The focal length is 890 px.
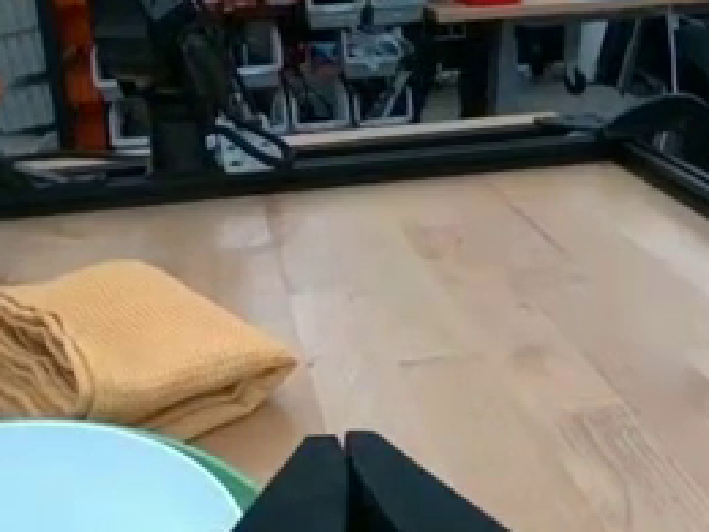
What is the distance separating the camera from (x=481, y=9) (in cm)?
235.3

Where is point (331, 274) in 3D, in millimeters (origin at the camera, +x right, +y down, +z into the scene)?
(-17, 6, 578)

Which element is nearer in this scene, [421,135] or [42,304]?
[42,304]

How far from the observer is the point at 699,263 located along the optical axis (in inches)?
22.40

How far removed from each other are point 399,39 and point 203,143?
1.68 m

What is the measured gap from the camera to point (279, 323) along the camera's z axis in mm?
510

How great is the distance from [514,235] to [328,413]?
0.854 feet

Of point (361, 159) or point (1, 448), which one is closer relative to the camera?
point (1, 448)

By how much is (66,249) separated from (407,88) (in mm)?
1931

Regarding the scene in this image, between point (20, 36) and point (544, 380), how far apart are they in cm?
250.0

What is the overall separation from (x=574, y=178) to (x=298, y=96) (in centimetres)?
183.2

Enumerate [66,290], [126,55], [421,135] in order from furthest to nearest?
[421,135] → [126,55] → [66,290]

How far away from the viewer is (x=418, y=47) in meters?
2.43

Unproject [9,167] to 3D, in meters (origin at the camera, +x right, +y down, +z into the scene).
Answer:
(-0.290, -0.083, 0.714)

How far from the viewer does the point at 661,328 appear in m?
0.49

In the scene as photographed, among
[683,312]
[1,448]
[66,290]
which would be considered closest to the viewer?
[1,448]

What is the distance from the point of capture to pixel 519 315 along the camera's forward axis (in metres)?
0.51

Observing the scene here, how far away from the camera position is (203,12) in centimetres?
69.6

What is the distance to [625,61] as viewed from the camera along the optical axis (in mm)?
3474

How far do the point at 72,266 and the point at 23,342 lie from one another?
218mm

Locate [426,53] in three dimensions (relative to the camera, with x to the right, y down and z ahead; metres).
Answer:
(0.187, -0.575, 2.458)

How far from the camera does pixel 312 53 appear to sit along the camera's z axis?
2.44 m

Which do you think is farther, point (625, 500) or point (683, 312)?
point (683, 312)
